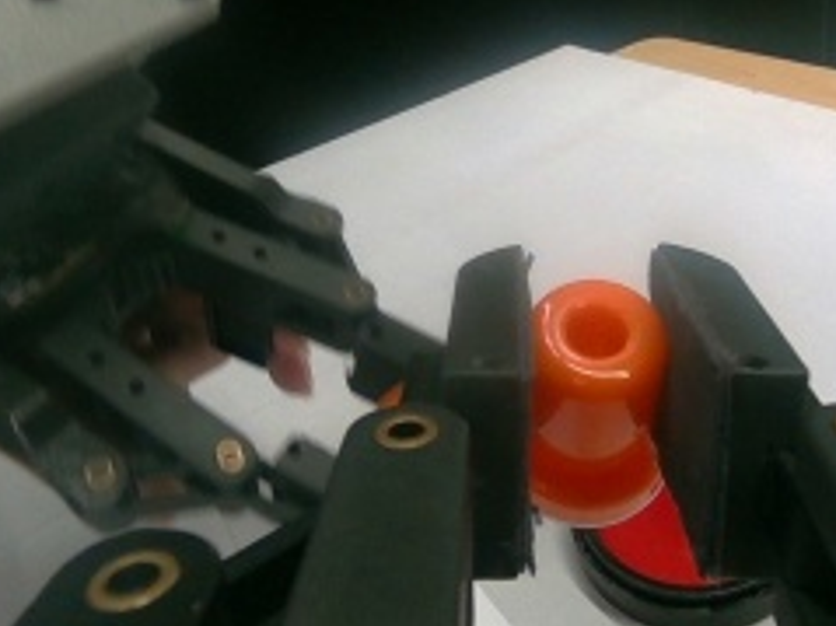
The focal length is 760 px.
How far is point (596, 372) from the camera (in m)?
0.090
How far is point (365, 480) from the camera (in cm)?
6.1
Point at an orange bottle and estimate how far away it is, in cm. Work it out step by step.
Pixel: (596, 396)
Edge pixels: (599, 281), (599, 529)
Size in pixels = 529 − 281 = 248 px
Actual size ≈ 3.1 cm
Depth = focal length × actual size ÷ size in pixels = 760 × 3.1 ÷ 248 = 9.5 cm
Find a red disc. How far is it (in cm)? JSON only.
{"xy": [652, 547], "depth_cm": 21.3}
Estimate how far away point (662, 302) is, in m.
0.096
